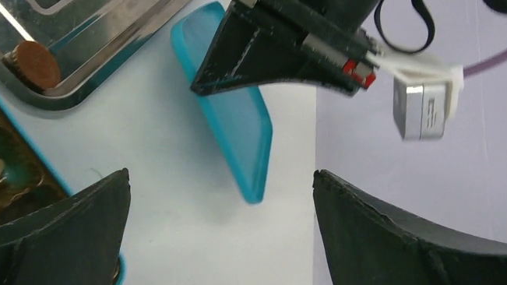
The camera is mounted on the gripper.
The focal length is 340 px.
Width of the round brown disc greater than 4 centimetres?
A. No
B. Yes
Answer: A
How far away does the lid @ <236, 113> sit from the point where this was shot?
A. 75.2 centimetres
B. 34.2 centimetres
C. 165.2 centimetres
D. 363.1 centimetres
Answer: B
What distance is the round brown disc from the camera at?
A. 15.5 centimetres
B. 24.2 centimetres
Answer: B
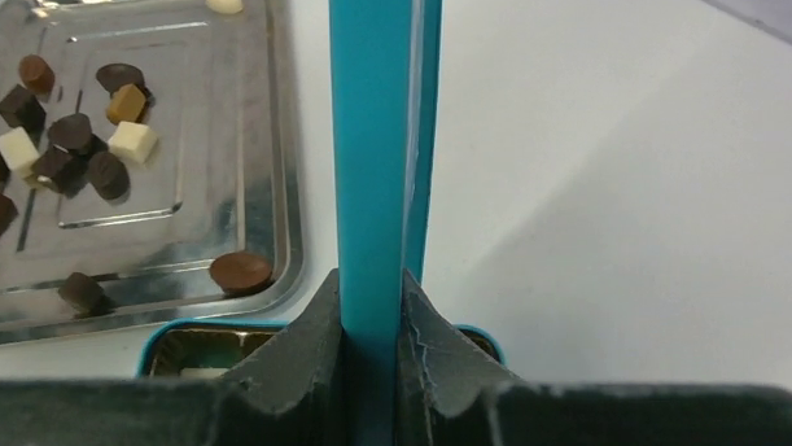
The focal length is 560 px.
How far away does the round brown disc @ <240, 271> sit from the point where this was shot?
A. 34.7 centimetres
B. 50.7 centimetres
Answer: A
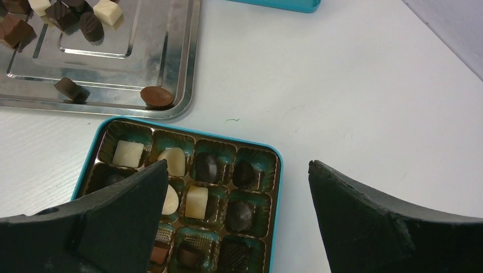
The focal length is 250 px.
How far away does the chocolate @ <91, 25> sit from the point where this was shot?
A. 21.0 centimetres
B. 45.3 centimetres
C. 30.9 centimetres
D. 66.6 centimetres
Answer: C
